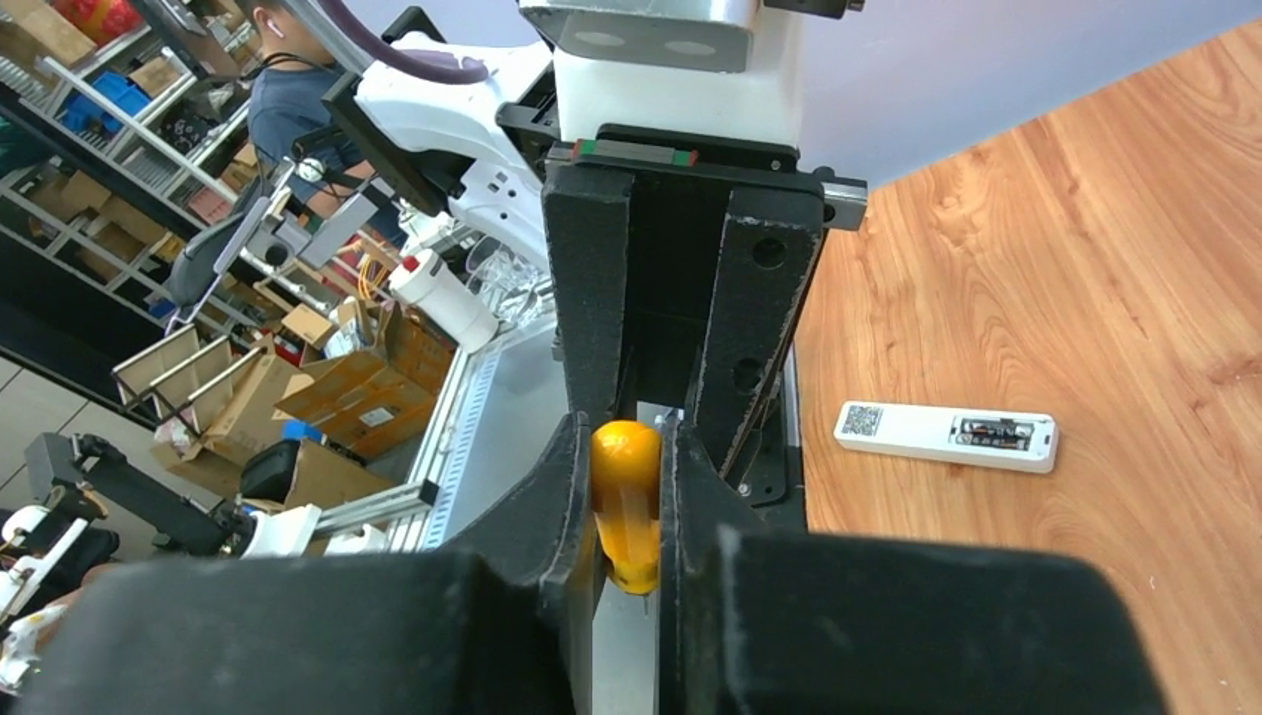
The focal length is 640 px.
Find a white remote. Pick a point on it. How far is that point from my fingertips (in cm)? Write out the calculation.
Where the fingertips would meet: at (598, 431), depth ≈ 14.9 cm
White remote: at (1005, 440), depth ≈ 42.7 cm
Forward = object depth − fingertip depth = 42.7 − 14.9 = 27.8 cm
Right of the fingertips ≈ 26.3 cm
Down from the fingertips ≈ 4.0 cm
Distance = √(forward² + right² + down²) = √(27.8² + 26.3² + 4.0²) = 38.5 cm
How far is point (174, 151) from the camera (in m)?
3.592
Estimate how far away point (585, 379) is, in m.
0.167
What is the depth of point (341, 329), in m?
2.549
